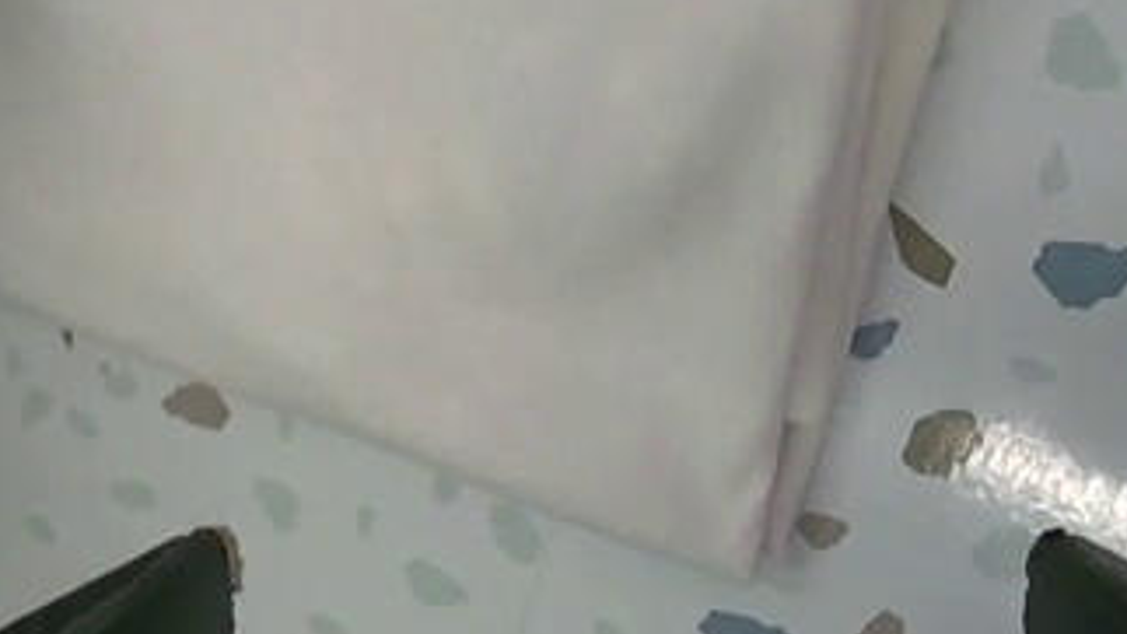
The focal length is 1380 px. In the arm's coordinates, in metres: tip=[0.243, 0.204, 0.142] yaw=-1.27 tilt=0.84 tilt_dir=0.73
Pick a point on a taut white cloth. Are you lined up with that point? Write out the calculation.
Taut white cloth: at (435, 22)
Going straight down, the gripper lands at: (917, 417)
Gap right in the image: about -0.086 m
Gap up in the image: about 0.075 m
Image right, in the arm's axes = (cos(yaw), sin(yaw)) = (cos(-1.27), sin(-1.27)) = (0.296, -0.955)
Image up, in the arm's axes = (-sin(yaw), cos(yaw)) = (0.955, 0.296)
Move = gap right * image right + gap up * image up = -0.086 * (0.296, -0.955) + 0.075 * (0.955, 0.296) = (0.046, 0.104) m
Goal = tip + move = (0.243, 0.204) + (0.046, 0.104) = (0.289, 0.308) m
Distance to move = sqrt(0.046^2 + 0.104^2) = 0.114 m
Lined up (within 0.02 m)? 0.114 >= 0.02, so no
